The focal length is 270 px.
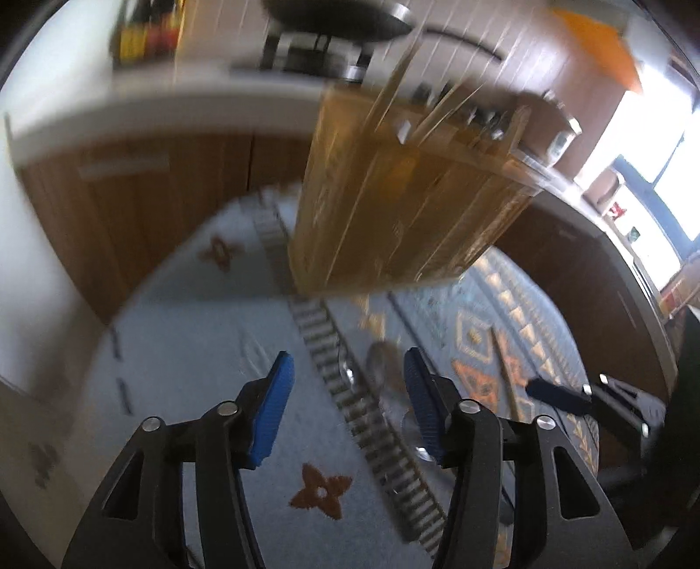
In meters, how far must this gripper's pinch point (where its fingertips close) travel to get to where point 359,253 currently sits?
0.076

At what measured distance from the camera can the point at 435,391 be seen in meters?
0.090

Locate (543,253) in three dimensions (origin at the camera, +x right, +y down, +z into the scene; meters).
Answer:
(0.561, -0.108, 0.628)

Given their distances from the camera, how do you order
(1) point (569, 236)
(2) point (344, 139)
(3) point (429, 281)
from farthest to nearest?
(1) point (569, 236) → (3) point (429, 281) → (2) point (344, 139)

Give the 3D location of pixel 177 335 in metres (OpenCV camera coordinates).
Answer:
(-0.123, 0.032, 0.162)

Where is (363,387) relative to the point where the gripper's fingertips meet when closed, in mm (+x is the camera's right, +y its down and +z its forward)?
(10, 35, 54)

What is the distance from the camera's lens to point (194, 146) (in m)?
0.232

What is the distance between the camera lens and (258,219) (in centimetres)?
24.5

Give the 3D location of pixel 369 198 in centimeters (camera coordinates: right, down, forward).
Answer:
(1.0, -4.9, 13.6)

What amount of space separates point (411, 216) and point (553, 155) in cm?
100.6

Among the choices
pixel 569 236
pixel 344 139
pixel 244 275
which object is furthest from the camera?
pixel 569 236

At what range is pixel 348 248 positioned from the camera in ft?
0.560

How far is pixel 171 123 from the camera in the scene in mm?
193

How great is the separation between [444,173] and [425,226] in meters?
0.045

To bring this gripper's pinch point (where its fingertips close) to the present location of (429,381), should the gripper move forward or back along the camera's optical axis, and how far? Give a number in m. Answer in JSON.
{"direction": "back", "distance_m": 0.036}

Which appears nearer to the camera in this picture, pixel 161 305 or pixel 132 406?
pixel 132 406

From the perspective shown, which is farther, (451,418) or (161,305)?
(161,305)

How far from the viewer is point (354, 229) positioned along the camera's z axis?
0.155 meters

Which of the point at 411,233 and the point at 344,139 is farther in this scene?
the point at 411,233

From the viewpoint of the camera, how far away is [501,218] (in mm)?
189

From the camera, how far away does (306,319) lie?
0.202 metres

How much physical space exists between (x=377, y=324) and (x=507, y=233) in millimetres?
473

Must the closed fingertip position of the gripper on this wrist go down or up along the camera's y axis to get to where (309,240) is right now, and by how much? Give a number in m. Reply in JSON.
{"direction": "up", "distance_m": 0.070}

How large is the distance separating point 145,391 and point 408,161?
0.211 m

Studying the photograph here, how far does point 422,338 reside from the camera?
0.734 ft

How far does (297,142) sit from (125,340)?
0.849 ft

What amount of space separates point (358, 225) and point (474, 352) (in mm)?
168
